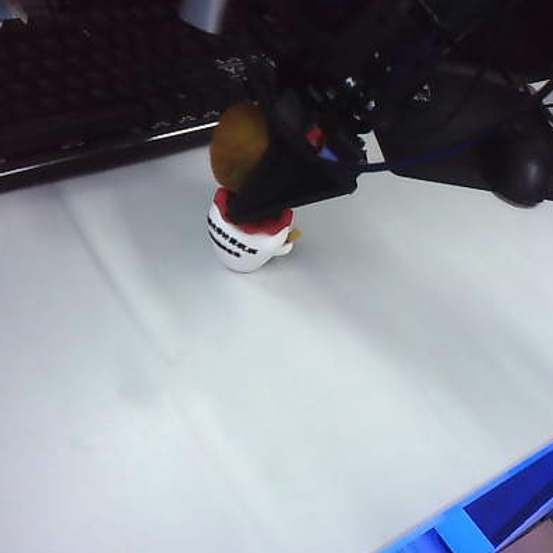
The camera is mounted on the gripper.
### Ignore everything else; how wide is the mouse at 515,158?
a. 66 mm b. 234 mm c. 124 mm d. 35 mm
a

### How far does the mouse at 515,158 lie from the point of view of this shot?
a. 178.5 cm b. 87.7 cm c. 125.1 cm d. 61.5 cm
d

